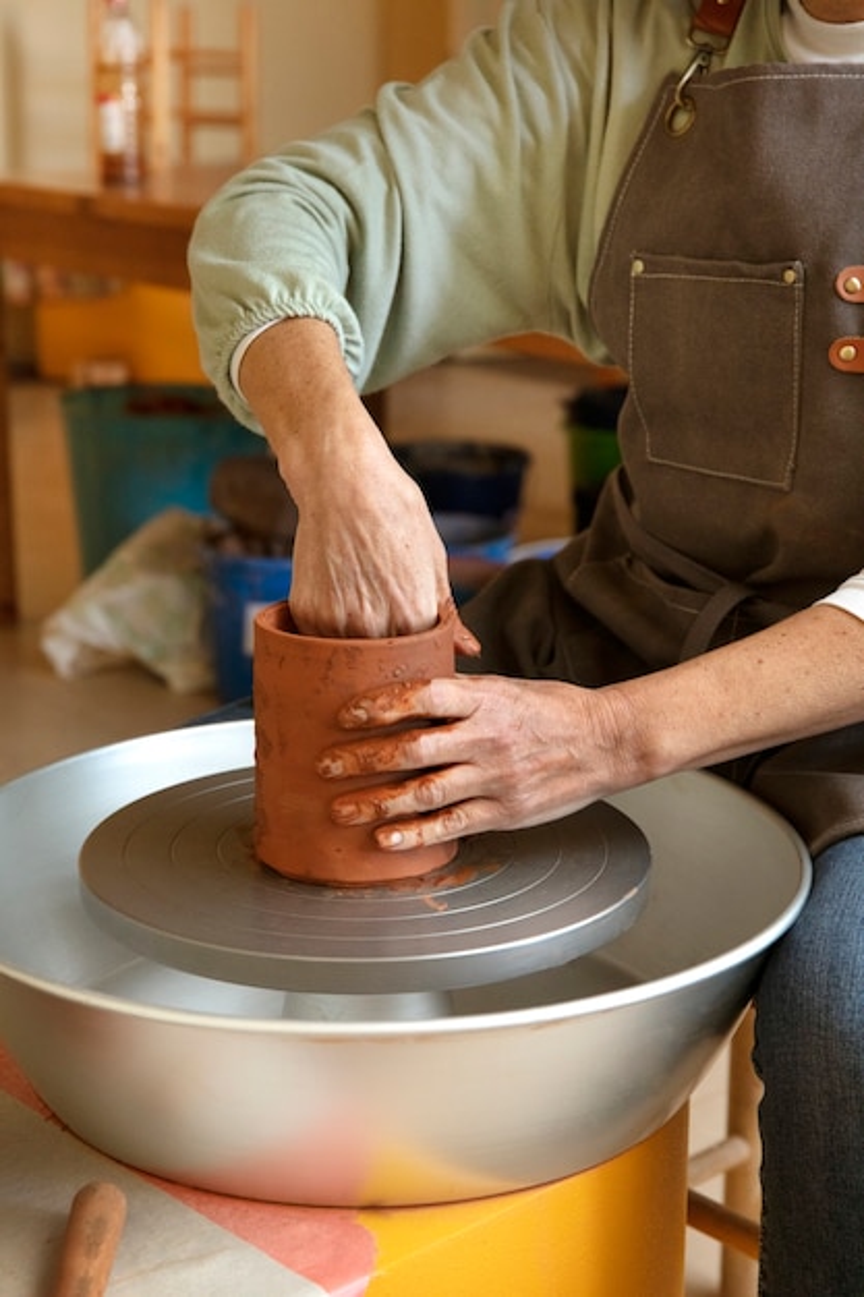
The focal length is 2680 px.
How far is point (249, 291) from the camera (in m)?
1.70
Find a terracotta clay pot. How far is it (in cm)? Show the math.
Pixel: (309, 730)
Edges: (326, 883), (328, 639)
Size in pixels = √((328 - 326)² + (883 - 639)²) = 244 px
True size ≈ 13.5 cm
Depth = focal length × true size / size in pixels = 2680 × 13.5 / 244 = 148.3 cm
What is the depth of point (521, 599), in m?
1.91
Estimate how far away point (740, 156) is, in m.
1.72
